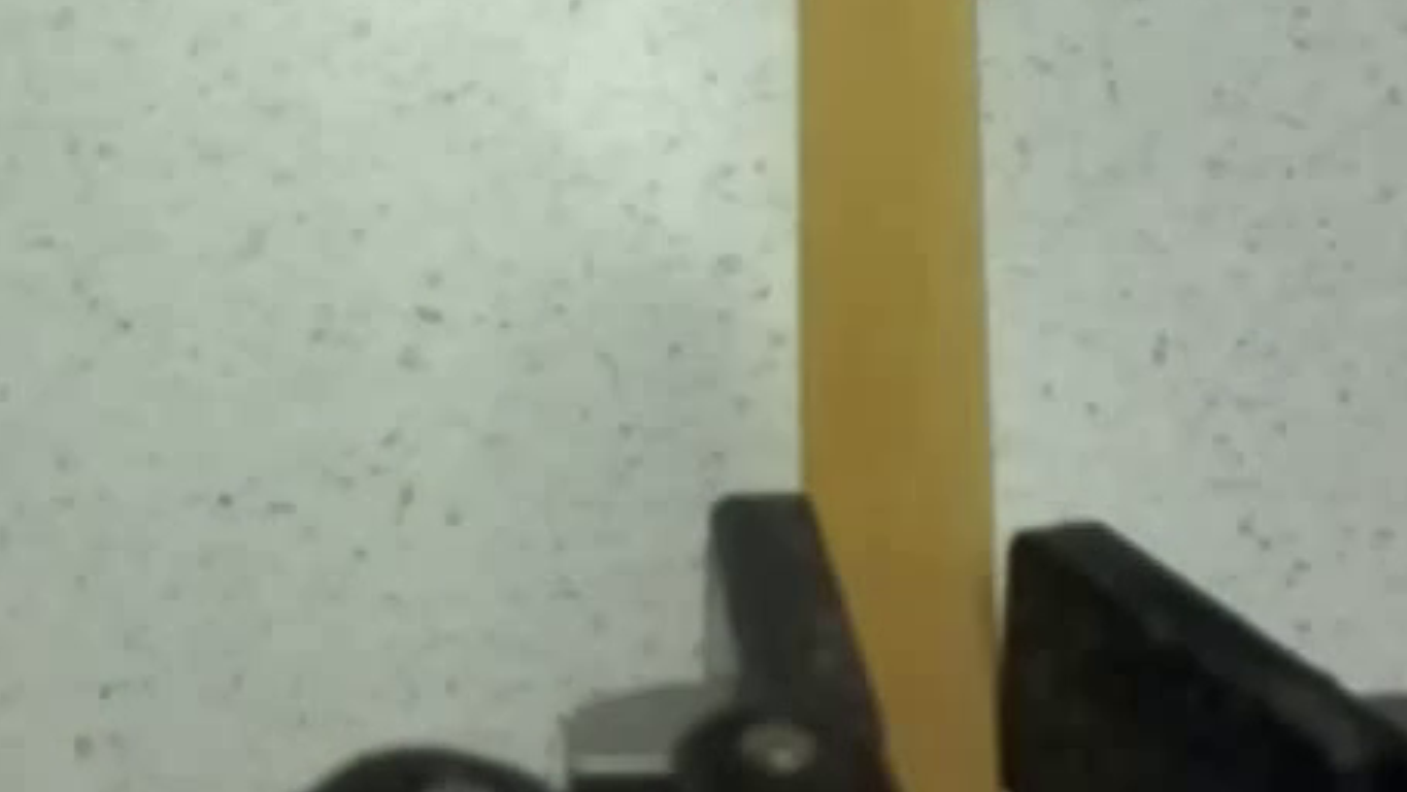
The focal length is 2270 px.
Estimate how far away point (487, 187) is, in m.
0.269
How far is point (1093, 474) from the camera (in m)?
0.260
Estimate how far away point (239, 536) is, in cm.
25.7
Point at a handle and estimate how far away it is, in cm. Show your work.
Location: (892, 17)
Edge pixels: (799, 158), (979, 151)
Apparent span = sqrt((979 - 799)^2 + (158 - 151)^2) = 180 px
Actual span ≈ 1.3 cm
Depth = focal length * actual span / apparent span = 2270 * 1.3 / 180 = 16.4 cm
